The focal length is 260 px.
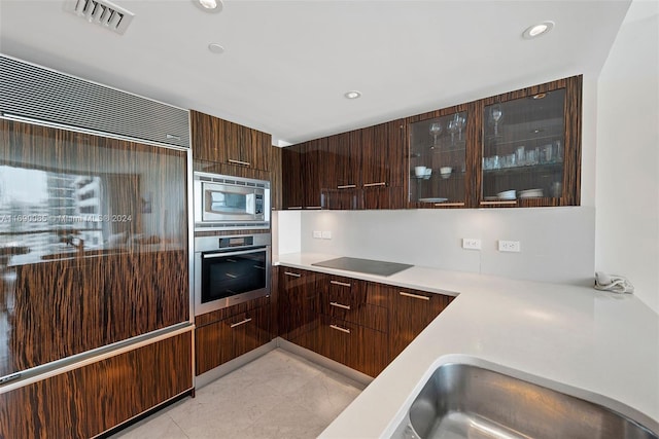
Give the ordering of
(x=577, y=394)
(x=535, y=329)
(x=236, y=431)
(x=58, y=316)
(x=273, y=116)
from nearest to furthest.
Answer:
(x=577, y=394), (x=535, y=329), (x=58, y=316), (x=236, y=431), (x=273, y=116)

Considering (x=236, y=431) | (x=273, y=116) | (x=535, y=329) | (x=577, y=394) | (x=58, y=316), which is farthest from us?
(x=273, y=116)

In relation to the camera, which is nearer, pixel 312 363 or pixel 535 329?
pixel 535 329

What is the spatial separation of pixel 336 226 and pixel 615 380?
2460 mm

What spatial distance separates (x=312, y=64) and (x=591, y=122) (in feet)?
5.62

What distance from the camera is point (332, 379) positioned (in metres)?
2.28

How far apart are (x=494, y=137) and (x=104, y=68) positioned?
2.48 meters

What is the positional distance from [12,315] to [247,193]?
1563 millimetres

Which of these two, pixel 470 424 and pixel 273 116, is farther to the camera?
pixel 273 116

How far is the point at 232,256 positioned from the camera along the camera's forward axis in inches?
90.1

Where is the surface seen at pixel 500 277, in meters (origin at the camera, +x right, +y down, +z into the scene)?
(1.34, 0.45, 2.04)

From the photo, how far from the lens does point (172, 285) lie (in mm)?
1910

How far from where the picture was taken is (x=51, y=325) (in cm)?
142

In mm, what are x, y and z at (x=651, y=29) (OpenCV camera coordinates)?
(2011, -1190, 1640)

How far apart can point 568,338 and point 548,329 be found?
0.08 metres

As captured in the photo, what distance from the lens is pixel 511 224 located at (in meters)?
2.01

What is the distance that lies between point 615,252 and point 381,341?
5.50ft

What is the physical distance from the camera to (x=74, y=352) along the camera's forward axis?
1494 mm

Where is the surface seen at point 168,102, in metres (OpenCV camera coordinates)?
(-1.21, -0.88, 1.98)

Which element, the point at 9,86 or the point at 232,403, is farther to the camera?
the point at 232,403

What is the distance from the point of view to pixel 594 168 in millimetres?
1620

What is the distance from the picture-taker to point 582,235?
5.76 ft

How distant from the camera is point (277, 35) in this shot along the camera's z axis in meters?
1.23
